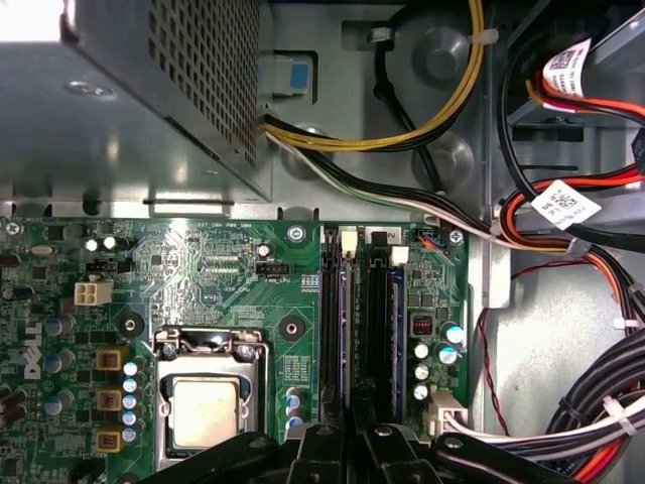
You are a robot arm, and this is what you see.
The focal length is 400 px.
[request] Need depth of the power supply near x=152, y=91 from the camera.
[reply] 6.4 cm.
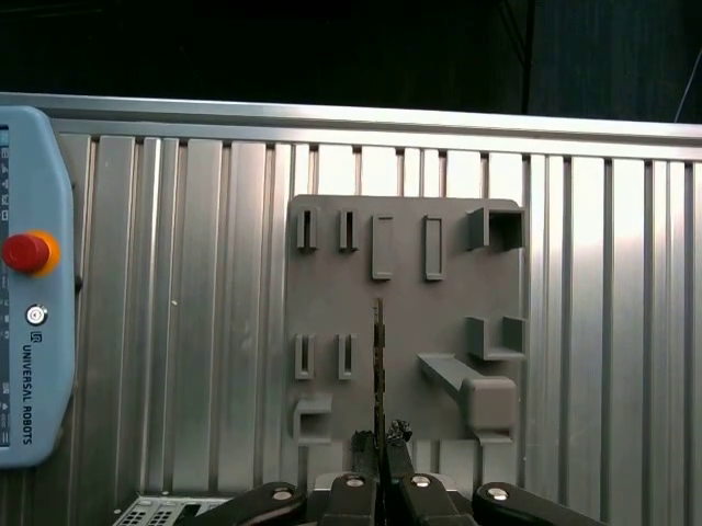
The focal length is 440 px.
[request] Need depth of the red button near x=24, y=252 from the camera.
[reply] 32.6 cm.
